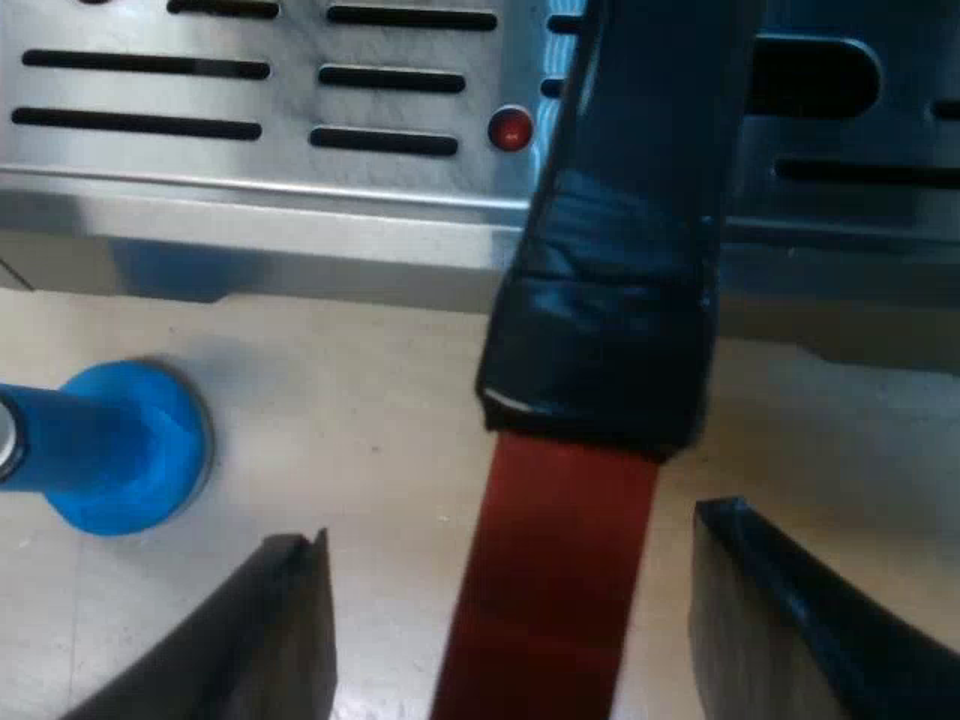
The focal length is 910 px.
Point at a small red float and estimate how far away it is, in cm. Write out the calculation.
Pixel: (510, 128)
Opposite edges: (510, 105), (510, 152)
Span in pixels = 152 - 105 = 47 px
Physical span: about 1.1 cm
Depth = focal length * physical span / span in pixels = 910 * 1.1 / 47 = 21.3 cm
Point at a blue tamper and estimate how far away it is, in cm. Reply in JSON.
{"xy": [113, 443], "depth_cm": 24.3}
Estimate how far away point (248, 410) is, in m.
0.28
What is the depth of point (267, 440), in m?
0.27
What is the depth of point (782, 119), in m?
0.21
